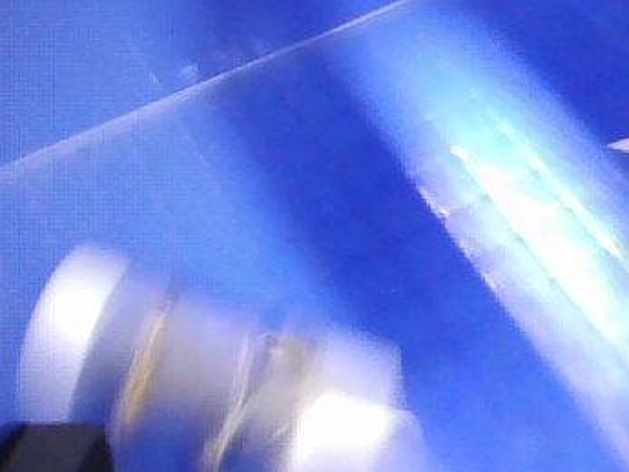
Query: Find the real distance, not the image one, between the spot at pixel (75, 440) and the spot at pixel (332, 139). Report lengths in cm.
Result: 28 cm
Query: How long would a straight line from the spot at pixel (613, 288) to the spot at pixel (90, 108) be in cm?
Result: 21 cm
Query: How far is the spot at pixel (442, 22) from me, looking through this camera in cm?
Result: 41 cm
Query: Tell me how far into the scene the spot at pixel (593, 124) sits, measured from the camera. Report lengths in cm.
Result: 36 cm
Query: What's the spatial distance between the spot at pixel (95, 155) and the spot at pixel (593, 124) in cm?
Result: 20 cm
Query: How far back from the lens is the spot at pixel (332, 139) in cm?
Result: 38 cm
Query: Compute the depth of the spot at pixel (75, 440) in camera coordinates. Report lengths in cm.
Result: 10 cm
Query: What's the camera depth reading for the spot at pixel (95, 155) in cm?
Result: 38 cm
